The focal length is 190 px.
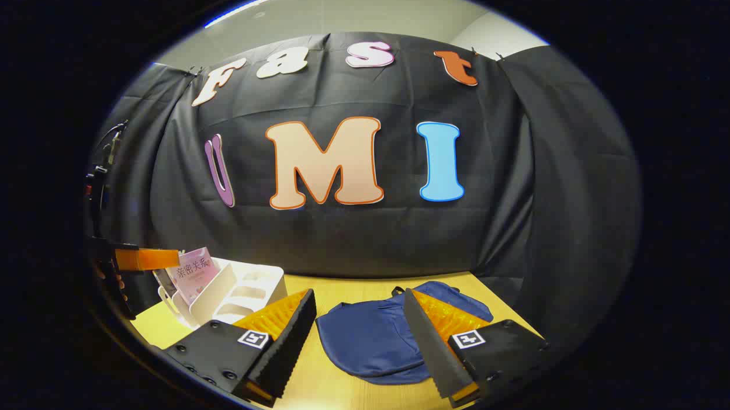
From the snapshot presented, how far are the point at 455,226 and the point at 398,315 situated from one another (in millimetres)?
409

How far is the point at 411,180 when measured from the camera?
57.9cm

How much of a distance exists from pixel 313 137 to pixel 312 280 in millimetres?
565

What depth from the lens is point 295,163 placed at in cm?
54.4

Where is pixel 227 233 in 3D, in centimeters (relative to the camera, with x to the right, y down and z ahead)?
(-53.8, 12.2, 57.5)

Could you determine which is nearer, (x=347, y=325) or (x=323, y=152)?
(x=347, y=325)

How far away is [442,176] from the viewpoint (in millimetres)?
577

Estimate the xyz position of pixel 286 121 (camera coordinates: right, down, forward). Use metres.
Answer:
(-0.259, -0.315, 0.521)

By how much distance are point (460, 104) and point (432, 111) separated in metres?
0.136

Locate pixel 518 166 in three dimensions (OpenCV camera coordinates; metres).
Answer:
(0.632, -0.188, 0.564)

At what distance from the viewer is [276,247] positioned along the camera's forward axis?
619 millimetres

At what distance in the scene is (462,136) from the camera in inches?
21.95

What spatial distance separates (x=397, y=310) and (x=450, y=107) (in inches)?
29.42

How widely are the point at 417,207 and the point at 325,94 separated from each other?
53.3 centimetres

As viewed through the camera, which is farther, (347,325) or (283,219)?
(283,219)

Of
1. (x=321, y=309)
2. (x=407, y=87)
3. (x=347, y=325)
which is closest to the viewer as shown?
(x=347, y=325)

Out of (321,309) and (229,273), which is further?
(321,309)

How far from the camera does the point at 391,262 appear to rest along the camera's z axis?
632mm

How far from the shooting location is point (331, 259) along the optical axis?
631 mm

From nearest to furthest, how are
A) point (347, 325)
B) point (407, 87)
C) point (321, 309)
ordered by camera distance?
point (347, 325)
point (321, 309)
point (407, 87)

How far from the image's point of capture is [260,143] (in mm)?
529

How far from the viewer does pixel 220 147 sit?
445 millimetres

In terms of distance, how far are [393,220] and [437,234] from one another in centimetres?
17.4
